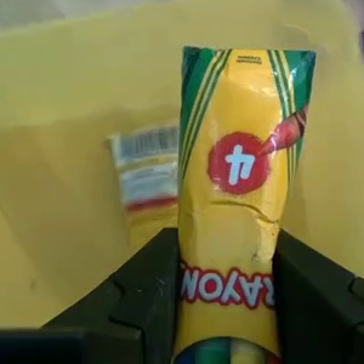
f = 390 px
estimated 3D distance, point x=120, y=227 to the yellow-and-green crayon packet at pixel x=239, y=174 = 4 inches
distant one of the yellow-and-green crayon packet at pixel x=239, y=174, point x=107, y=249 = point x=107, y=249
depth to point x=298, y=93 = 4 inches
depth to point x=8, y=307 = 7 inches
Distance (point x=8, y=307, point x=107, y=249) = 2 inches
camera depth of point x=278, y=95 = 3 inches
